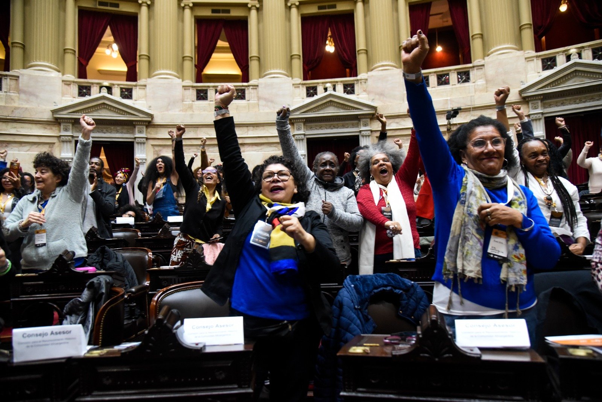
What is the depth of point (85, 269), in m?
2.82
